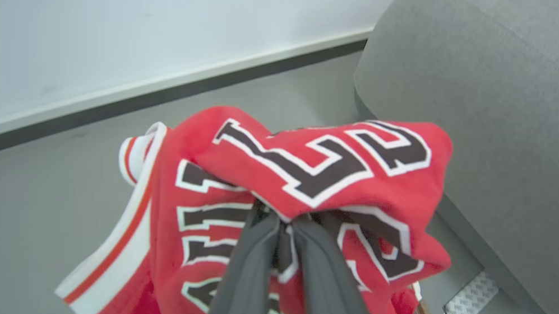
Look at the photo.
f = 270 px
Question: Identify whichever of the red jersey near (314, 163) and the spot at (255, 21) lies farther from the camera.
Answer: The spot at (255, 21)

Question: Need depth of the spot at (53, 47) from the camera. (Unit: mm)
Answer: 431mm

Question: Find the depth of the spot at (531, 78). (Unit: mm)
Answer: 298mm

Question: Estimate the camera's range to the spot at (186, 14). (Unit: mm)
Answer: 496mm

